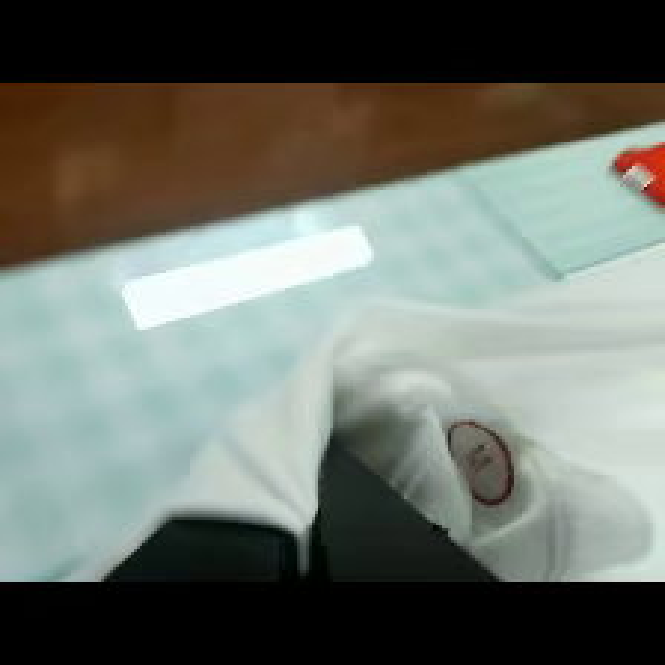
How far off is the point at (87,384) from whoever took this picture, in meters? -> Roughly 0.758 meters.
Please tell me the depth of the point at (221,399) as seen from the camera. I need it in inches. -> 31.1 inches or so.
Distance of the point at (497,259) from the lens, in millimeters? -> It's roughly 1056 millimeters from the lens.
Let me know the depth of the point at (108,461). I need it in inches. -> It's about 28.0 inches away.
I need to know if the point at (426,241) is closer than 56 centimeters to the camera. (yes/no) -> No
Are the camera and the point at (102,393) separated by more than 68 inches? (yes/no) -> No
